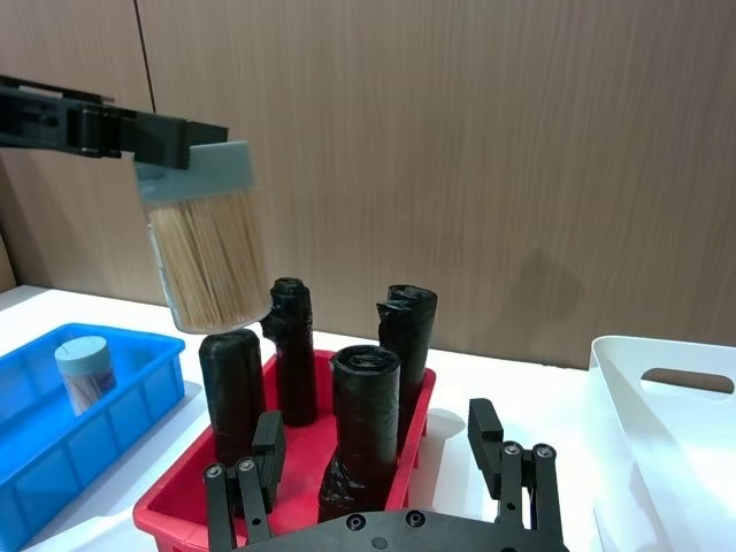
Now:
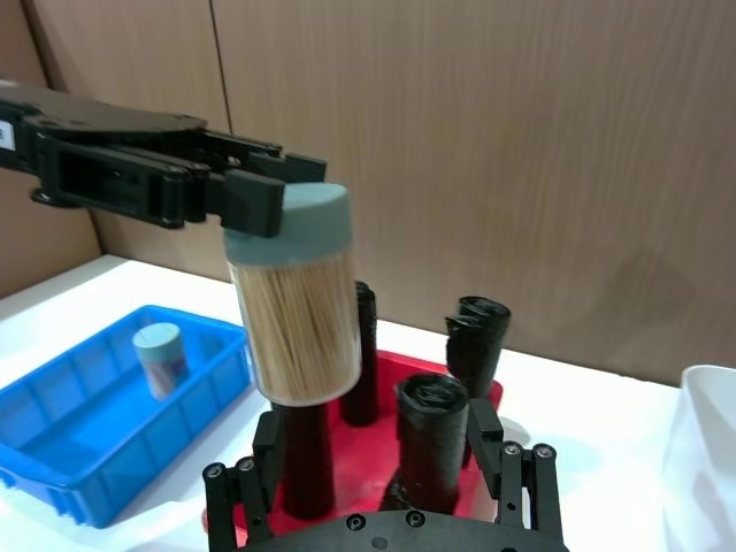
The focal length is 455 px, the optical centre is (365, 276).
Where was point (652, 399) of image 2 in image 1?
[572, 382]
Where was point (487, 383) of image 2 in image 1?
[419, 365]
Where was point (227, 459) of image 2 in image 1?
[159, 470]
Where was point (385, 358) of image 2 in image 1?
[322, 356]
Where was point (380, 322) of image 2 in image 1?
[316, 329]
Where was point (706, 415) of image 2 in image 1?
[615, 382]
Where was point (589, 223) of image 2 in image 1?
[504, 222]
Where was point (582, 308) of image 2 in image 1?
[505, 303]
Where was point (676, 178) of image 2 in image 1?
[573, 178]
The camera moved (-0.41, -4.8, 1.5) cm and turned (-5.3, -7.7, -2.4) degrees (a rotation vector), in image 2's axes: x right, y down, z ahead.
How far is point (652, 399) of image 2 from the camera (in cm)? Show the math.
In image 1: (572, 382)
Lens distortion: small
Corrected for the turn = (572, 382) rotated by (5.3, 7.7, 2.4) degrees = (642, 355)
Shift in y = 355 - 399 = -44 px
Pixels from centre = 355 - 276 = 79 px
Depth = (focal length * move down - pixels from centre * move ahead) / shift = (455 * (-4.8) - 79 * 1.5) / (-44) = (-2184 - 118.5) / (-44) = -2302.5 / (-44) = 52.3 cm
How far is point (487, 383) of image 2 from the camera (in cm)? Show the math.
In image 1: (419, 365)
Lens distortion: small
Corrected for the turn = (419, 365) rotated by (5.3, 7.7, 2.4) degrees = (478, 327)
Shift in y = 327 - 383 = -56 px
Pixels from centre = 327 - 276 = 51 px
Depth = (focal length * move down - pixels from centre * move ahead) / shift = (455 * (-4.8) - 51 * 1.5) / (-56) = (-2184 - 76.5) / (-56) = -2260.5 / (-56) = 40.4 cm
